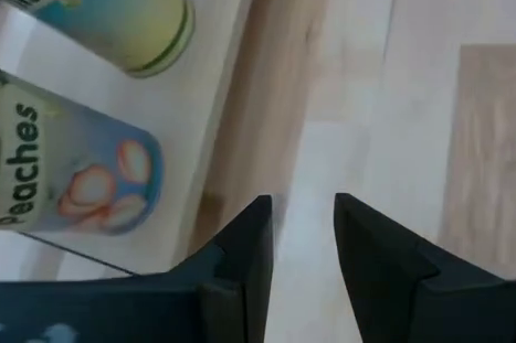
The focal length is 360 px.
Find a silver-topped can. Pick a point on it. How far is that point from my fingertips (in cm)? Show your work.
Where the fingertips would meet: at (303, 210), depth ≈ 11.0 cm
Silver-topped can: at (31, 164), depth ≈ 13.6 cm
Ahead = object depth - fingertip depth = 13.6 - 11.0 = 2.6 cm
Right of the fingertips ≈ -10.2 cm
Down from the fingertips ≈ -1.3 cm
Total distance = √(ahead² + right² + down²) = √(2.6² + (-10.2)² + (-1.3)²) = 10.6 cm
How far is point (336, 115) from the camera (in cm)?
22.8
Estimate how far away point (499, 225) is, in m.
0.181
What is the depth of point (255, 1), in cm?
27.6
